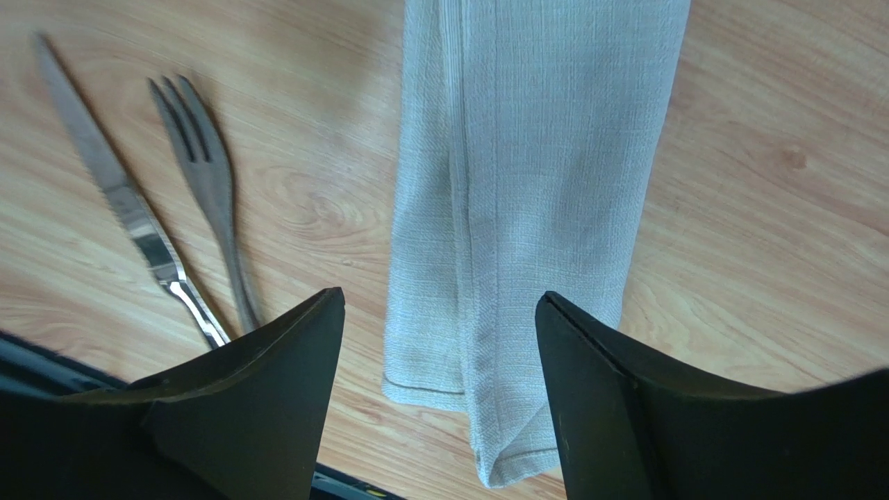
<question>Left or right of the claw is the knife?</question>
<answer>Left.</answer>
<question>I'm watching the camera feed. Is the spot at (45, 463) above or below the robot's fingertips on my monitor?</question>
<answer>Below.</answer>
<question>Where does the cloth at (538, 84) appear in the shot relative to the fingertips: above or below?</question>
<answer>Above.</answer>
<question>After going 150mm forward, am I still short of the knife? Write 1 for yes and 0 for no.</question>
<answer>0</answer>
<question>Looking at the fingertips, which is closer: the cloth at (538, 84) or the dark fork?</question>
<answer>The cloth.</answer>
